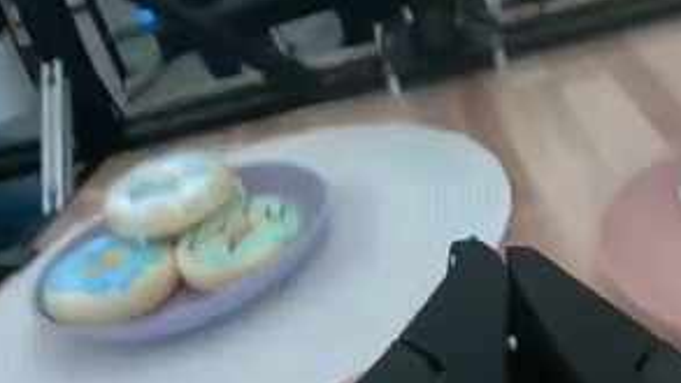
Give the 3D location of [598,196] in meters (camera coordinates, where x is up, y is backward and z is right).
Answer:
(-0.003, -0.456, 0.161)

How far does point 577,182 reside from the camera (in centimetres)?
47.8

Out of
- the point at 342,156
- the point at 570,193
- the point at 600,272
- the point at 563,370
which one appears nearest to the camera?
the point at 563,370

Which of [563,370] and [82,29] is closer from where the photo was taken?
[563,370]

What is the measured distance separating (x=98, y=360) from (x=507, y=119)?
0.344m

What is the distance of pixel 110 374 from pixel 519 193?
0.267 metres

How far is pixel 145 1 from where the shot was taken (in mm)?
732

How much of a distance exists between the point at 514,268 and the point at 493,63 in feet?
2.155

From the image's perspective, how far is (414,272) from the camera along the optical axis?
435 mm

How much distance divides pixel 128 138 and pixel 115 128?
1.8 centimetres

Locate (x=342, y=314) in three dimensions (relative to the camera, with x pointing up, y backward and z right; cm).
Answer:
(-6.7, -42.0, 0.3)

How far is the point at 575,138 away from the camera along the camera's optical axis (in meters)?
0.534

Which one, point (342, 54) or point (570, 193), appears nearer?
point (570, 193)

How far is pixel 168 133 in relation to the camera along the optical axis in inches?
30.79

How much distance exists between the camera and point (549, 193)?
1.563 ft

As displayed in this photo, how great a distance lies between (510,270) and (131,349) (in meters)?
0.392

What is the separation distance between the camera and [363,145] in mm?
628

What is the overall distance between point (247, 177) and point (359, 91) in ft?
0.674

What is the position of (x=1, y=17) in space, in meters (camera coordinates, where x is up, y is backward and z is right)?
(0.219, -0.977, -0.419)

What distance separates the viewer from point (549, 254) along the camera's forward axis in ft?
1.367

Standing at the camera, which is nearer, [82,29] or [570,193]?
[570,193]

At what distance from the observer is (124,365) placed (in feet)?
1.442

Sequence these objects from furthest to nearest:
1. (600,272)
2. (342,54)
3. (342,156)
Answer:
(342,54), (342,156), (600,272)
